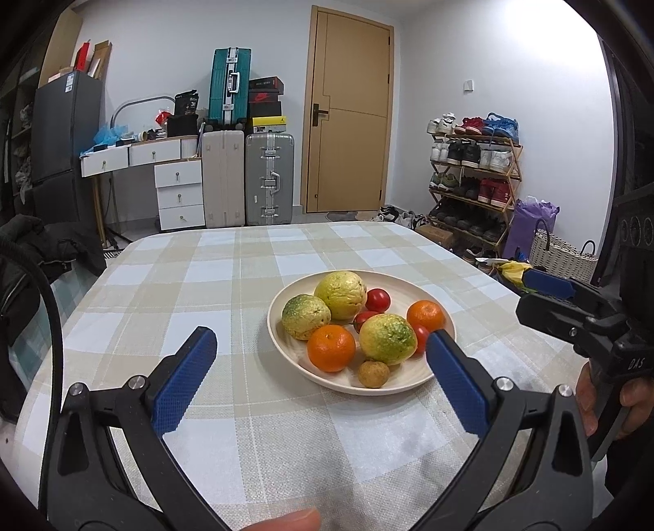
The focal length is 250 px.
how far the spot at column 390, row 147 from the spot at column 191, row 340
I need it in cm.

337.4 centimeters.

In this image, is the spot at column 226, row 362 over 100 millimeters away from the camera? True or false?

True.

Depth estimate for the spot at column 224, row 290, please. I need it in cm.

32.5 centimeters.

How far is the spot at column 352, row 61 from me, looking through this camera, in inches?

91.4 inches.

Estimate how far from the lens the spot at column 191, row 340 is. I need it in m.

0.092 meters.

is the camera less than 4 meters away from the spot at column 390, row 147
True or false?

True.

